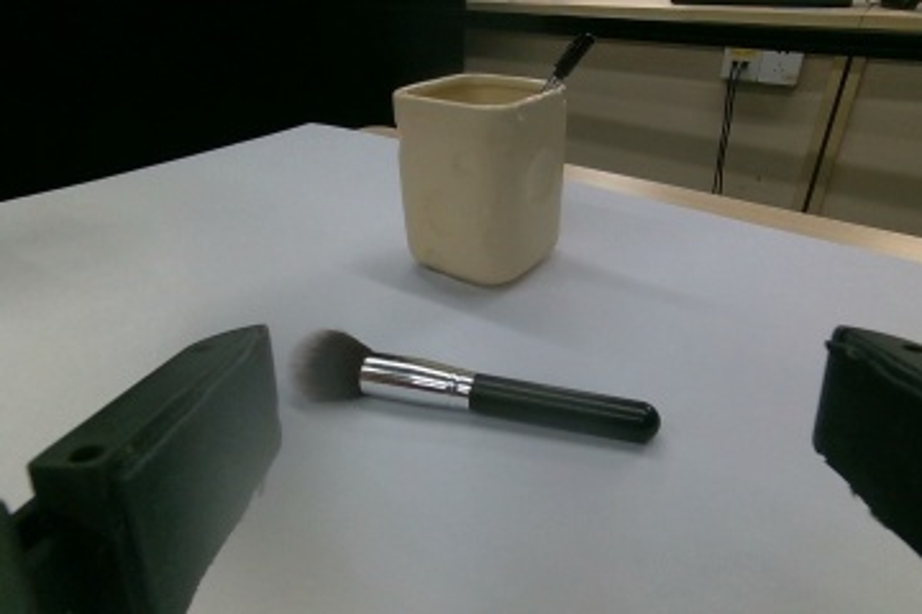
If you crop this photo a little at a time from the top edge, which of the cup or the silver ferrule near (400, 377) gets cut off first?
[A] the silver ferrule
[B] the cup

[B]

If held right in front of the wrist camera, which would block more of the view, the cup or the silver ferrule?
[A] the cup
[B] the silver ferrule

[A]

